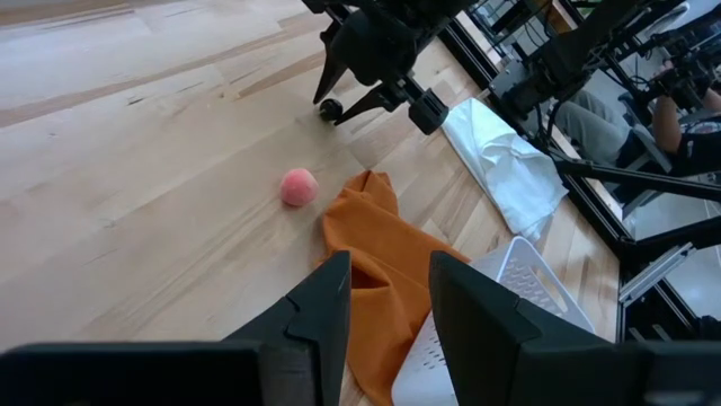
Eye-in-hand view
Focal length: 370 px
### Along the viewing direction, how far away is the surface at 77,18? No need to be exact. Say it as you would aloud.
Eleven inches.

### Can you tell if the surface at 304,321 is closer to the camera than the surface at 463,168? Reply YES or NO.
YES.

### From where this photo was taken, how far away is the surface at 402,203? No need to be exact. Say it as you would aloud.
Seventeen inches.

